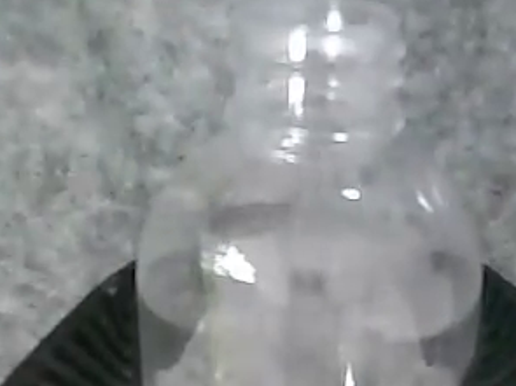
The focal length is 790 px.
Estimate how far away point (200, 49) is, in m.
0.11
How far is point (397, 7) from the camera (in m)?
0.11
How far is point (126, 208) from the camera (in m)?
0.12
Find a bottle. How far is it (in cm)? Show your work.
Location: (310, 273)
Edges: (139, 279), (480, 279)
Span in the image = 480 - 139 = 341 px
Physical span ~ 4.9 cm
Distance from the camera = focal length * physical span / span in the image = 790 * 4.9 / 341 = 11.4 cm
